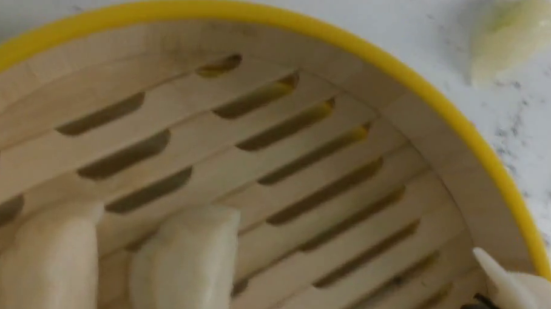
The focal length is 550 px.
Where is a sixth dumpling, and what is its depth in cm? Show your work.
Location: (182, 265)
Edges: (129, 287), (229, 301)
Apparent span = sqrt((229 - 129)^2 + (301 - 287)^2) = 101 px
Actual span ≈ 3.3 cm
Depth = focal length * actual span / apparent span = 550 * 3.3 / 101 = 18.0 cm
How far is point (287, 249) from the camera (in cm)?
20.2
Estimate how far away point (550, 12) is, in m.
0.298
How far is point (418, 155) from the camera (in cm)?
22.3
